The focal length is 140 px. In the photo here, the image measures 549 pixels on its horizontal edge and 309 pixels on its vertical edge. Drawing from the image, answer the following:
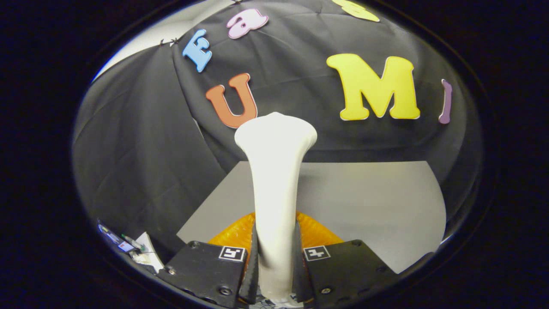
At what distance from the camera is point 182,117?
634 mm

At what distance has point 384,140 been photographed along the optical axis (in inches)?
18.49

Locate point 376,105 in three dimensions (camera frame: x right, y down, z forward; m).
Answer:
(0.374, -0.225, 0.391)

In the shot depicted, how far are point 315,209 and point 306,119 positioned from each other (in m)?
0.46

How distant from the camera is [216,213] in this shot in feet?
0.81

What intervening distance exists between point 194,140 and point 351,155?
2.861 ft

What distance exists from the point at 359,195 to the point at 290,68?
1.764 ft

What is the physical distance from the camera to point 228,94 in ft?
1.94

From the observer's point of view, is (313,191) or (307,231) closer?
(307,231)

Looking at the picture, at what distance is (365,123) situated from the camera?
471 mm

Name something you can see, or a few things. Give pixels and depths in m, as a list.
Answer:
- grey desk (378,201): 0.183 m

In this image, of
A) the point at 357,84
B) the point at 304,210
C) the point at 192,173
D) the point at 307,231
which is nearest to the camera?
the point at 307,231

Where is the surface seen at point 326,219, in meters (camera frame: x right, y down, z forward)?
(0.076, 0.115, 0.191)

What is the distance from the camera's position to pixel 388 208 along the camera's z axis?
0.16m

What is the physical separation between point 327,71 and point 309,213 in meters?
0.53

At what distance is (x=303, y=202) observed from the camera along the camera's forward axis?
23.6cm

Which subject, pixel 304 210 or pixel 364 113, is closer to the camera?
pixel 304 210

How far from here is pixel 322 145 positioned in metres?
0.61
